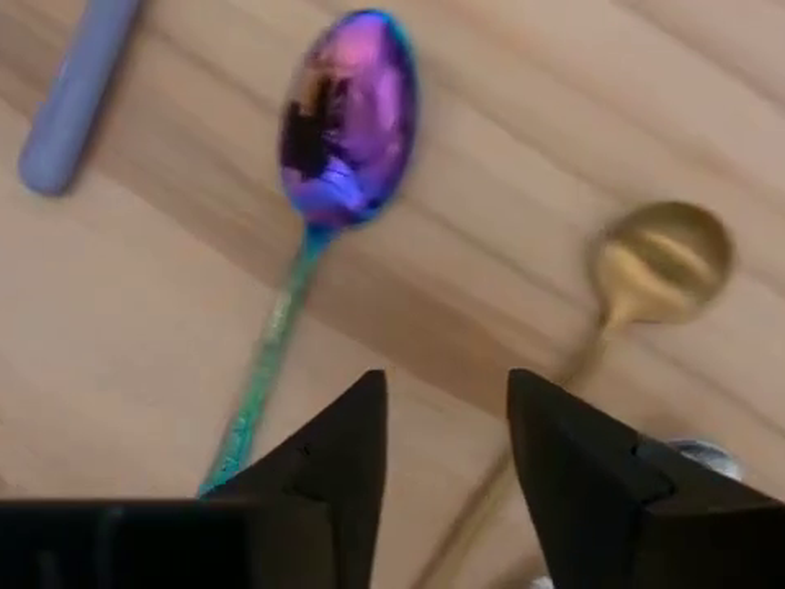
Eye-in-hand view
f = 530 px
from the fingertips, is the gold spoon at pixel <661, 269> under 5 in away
yes
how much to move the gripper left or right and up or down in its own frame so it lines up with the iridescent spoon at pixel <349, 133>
left 1.1 in, up 1.8 in
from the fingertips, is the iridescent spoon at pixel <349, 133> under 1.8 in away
no
